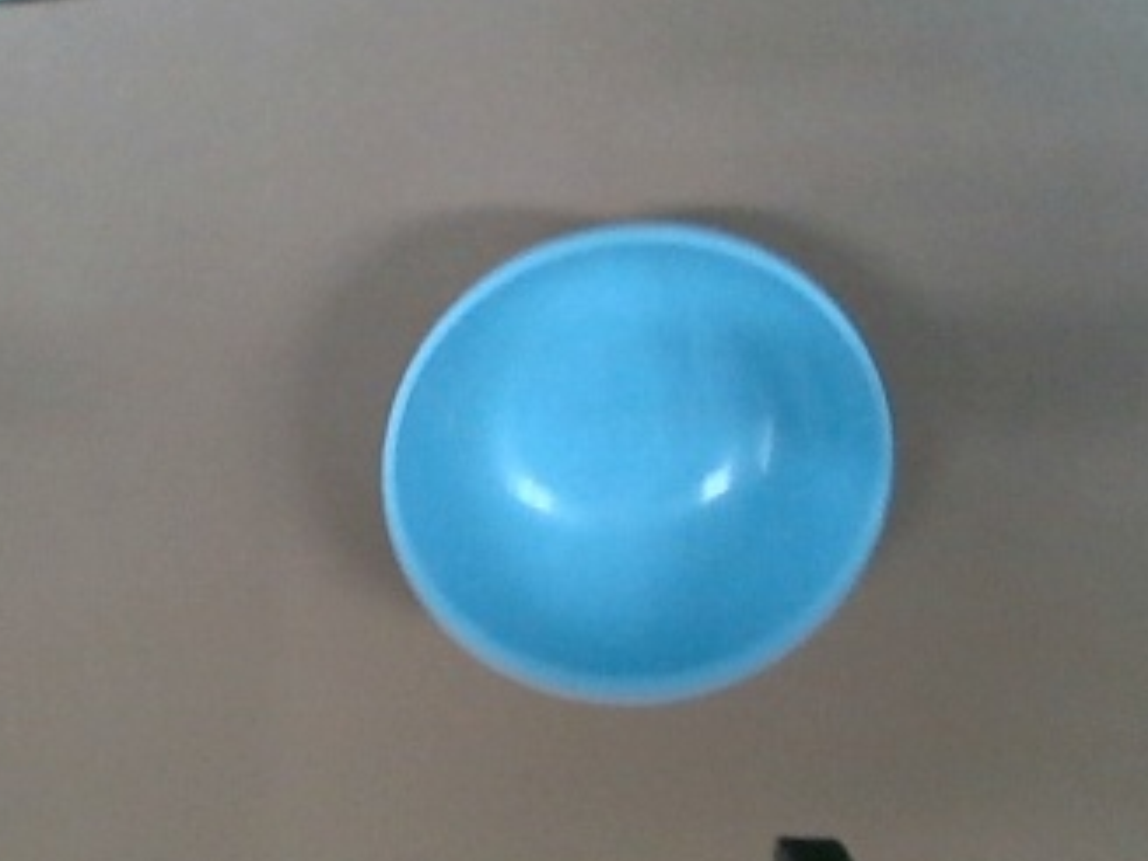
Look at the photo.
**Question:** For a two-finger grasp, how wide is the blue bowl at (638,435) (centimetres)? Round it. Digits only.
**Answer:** 14

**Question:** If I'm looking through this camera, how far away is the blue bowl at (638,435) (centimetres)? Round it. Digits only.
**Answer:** 40

